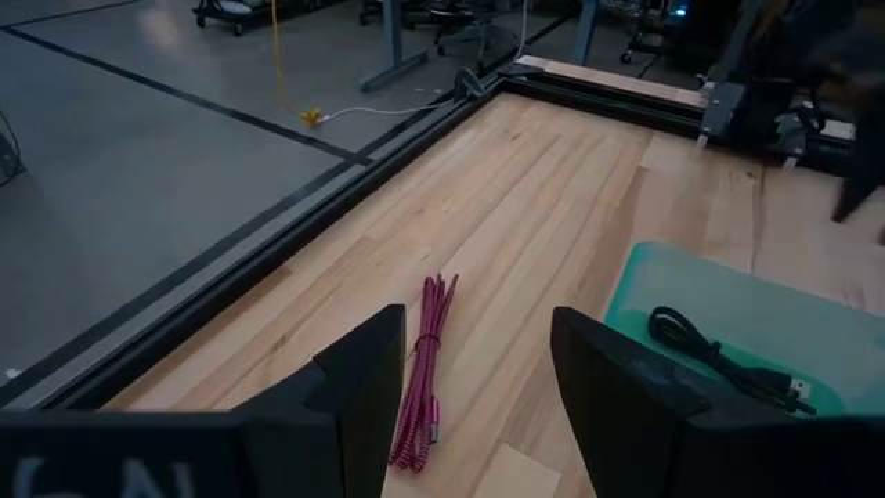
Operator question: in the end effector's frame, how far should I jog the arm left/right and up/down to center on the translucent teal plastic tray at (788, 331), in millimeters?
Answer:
Move 252 millimeters right and 116 millimeters down.
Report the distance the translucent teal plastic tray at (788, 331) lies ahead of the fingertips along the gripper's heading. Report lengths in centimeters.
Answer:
About 20 centimeters, forward only.
